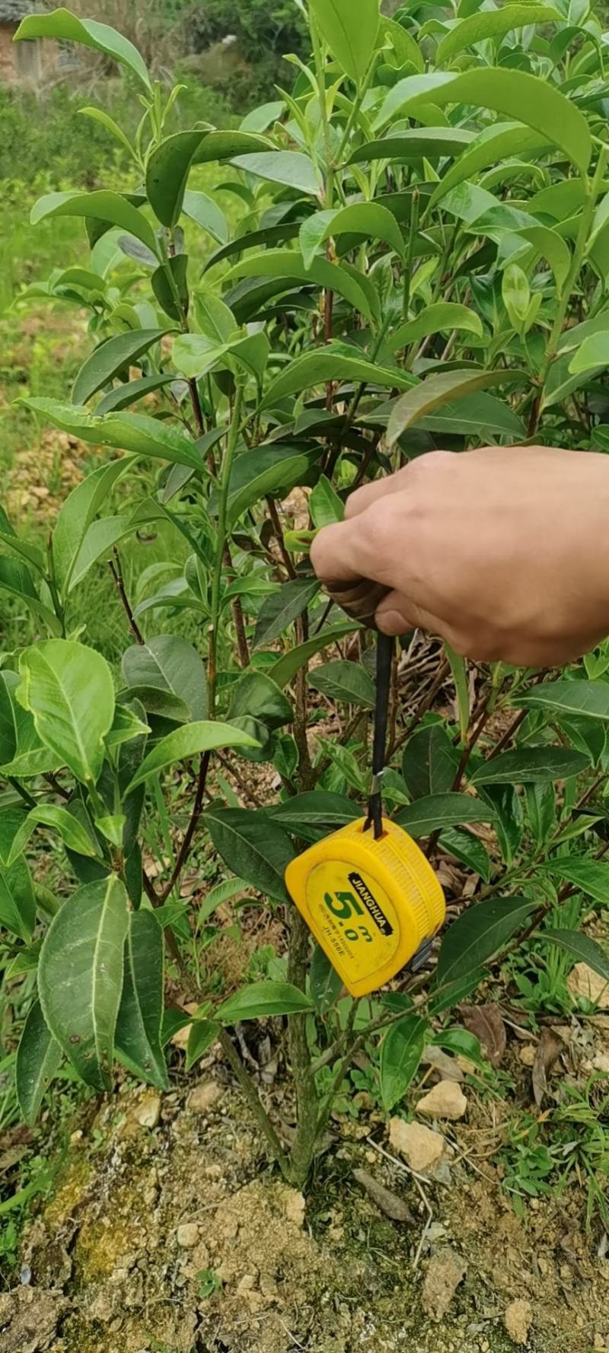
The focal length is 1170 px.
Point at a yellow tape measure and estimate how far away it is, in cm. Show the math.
Position in the image: (367, 902)
Endpoints: (344, 827), (390, 978)
Size in the image = sqrt((390 - 344)**2 + (978 - 827)**2) = 158 px
Physical size ~ 6.3 cm
Distance from the camera = focal length * physical size / size in the image = 1170 * 6.3 / 158 = 46.7 cm
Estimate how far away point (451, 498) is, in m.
0.360
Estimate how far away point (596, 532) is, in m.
0.339
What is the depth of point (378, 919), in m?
0.462
